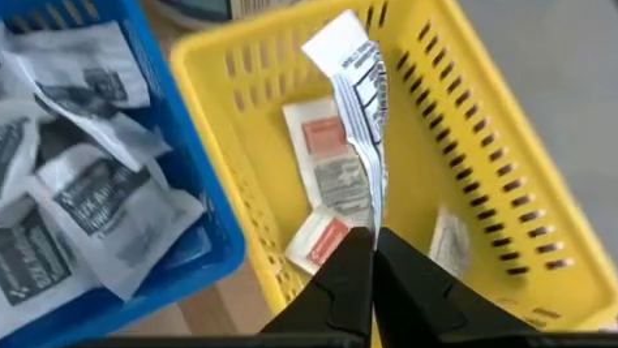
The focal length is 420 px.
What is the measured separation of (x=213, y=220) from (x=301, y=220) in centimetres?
4.5

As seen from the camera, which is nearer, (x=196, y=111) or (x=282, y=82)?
(x=196, y=111)

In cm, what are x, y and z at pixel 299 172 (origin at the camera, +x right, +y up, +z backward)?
(-0.4, 0.1, -19.8)

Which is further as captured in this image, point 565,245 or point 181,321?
point 181,321

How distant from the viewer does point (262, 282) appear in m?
0.13

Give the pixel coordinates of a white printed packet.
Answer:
[353,67]

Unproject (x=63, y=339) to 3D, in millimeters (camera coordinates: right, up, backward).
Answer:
(-70, -47, -124)

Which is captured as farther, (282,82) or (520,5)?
(520,5)

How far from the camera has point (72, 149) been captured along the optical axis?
6.00 inches

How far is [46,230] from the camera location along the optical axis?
156 mm

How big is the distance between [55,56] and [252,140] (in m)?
0.09

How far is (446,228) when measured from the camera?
0.19 metres

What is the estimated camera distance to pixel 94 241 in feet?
0.52

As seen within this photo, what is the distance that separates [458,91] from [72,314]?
17.7 cm

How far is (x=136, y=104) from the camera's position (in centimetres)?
18.8

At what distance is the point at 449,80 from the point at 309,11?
0.07m

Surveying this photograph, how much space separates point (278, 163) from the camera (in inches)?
7.82

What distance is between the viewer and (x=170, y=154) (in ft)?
0.58
